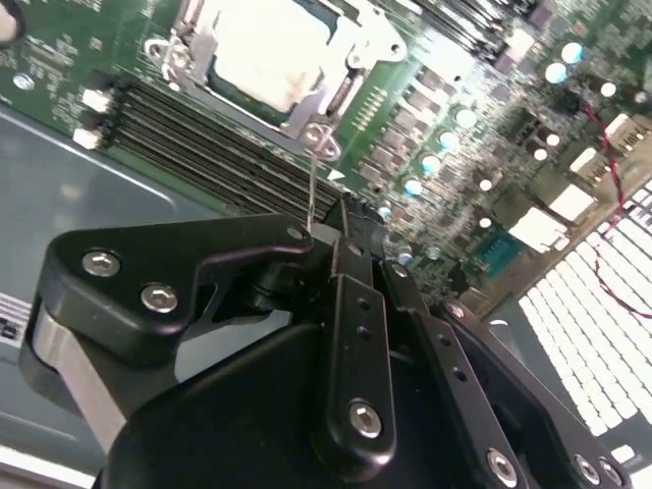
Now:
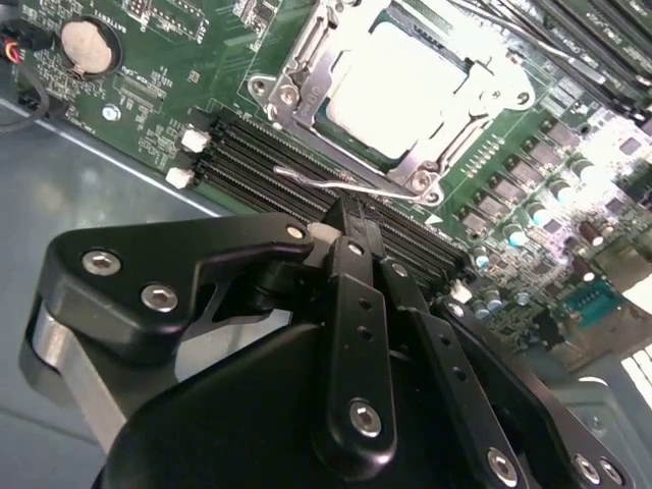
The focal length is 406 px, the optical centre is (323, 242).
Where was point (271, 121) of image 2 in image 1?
[168, 82]
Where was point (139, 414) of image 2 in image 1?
on the gripper
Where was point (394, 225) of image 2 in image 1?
[300, 182]
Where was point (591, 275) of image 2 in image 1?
[487, 221]
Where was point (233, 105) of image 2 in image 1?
[135, 69]
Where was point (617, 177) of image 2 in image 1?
[496, 124]
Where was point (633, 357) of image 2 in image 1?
[527, 294]
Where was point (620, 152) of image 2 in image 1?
[493, 98]
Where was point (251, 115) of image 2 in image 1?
[152, 79]
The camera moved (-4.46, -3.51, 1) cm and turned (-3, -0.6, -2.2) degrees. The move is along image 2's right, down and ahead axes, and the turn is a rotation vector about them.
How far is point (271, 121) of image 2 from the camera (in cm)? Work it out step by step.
Match in image 1: (168, 82)
Lens distortion: small
With the camera's turn undone = (168, 82) rotated by (3, 0.6, 2.2) degrees = (176, 52)
Parallax in x = 176 - 271 = -95 px
Pixels from centre = 176 - 323 = -147 px
Depth = (focal length * move right - pixels from centre * move ahead) / parallax = (406 * (-4.46) - (-147) * 1) / (-95) = (-1810.76 - (-147)) / (-95) = -1663.76 / (-95) = 17.5 cm
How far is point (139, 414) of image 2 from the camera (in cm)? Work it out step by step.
Match in image 1: it moves with the camera, so can't triangulate
Depth by eye ~ 5.6 cm
